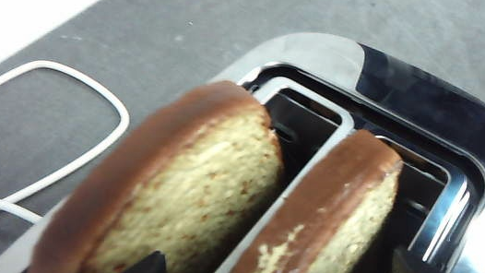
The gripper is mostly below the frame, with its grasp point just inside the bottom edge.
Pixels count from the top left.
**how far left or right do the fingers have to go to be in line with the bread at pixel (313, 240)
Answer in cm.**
right by 0.8

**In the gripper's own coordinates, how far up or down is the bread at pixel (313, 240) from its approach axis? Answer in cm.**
up by 0.9

